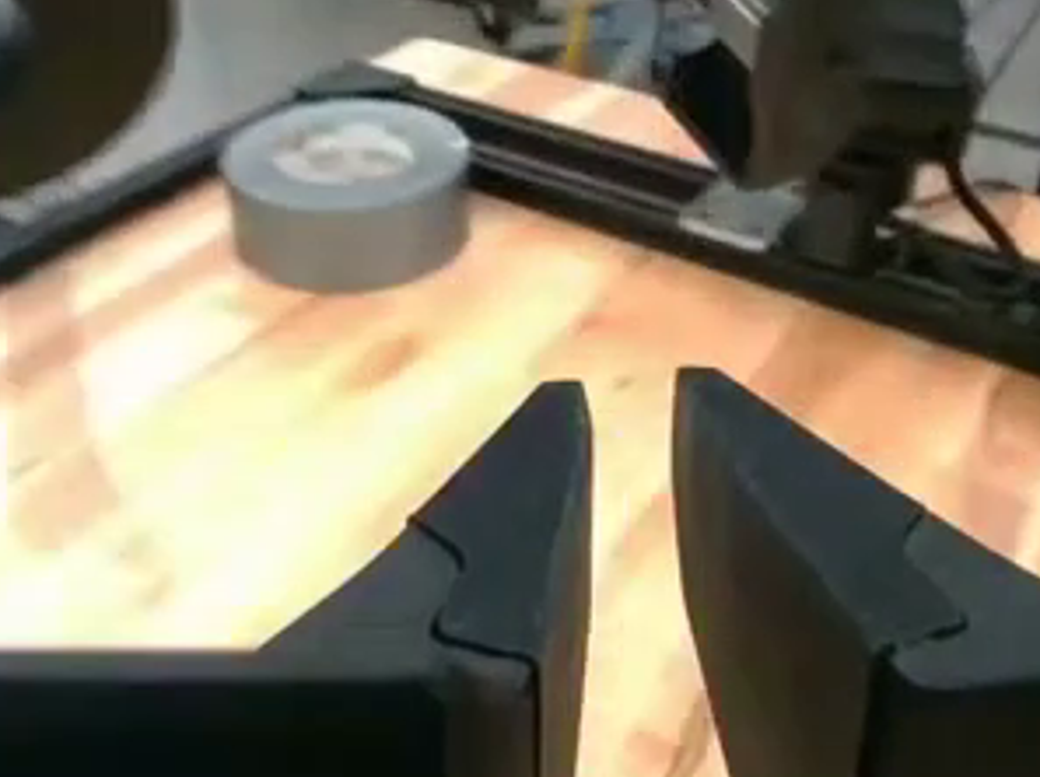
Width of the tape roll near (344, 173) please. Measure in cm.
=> 12.8 centimetres
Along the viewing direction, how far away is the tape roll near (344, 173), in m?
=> 0.645 metres
